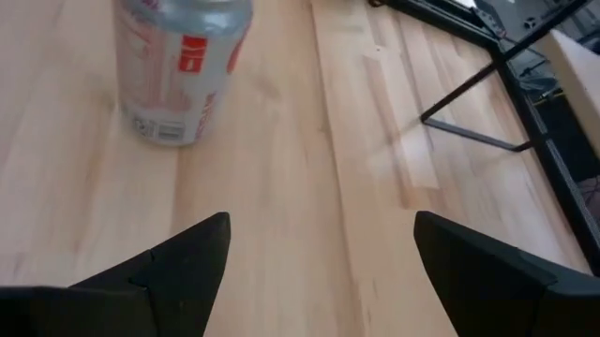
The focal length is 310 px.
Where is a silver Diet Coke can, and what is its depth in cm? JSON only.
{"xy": [180, 36], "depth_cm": 13.3}
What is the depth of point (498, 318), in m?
0.07
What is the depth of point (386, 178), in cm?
30.5
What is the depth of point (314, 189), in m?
0.26
